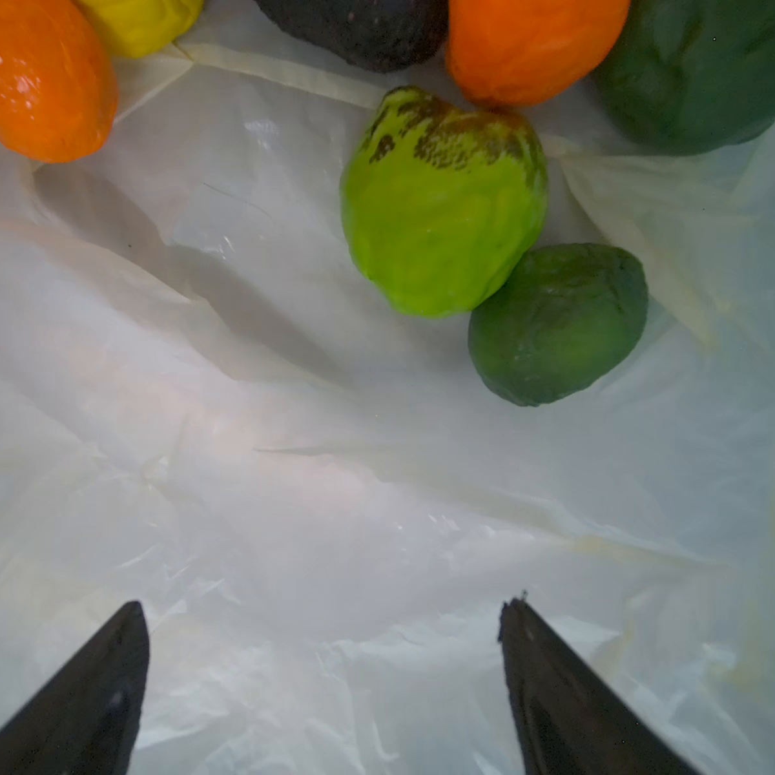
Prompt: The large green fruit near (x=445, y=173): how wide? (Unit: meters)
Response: 0.071

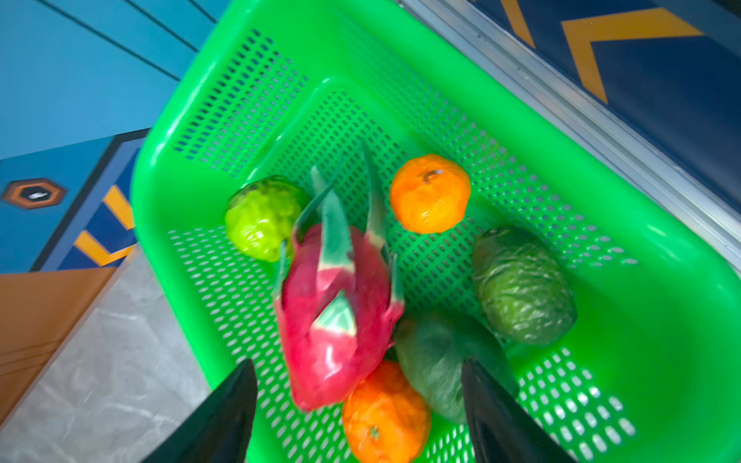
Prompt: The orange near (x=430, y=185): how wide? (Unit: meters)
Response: 0.059

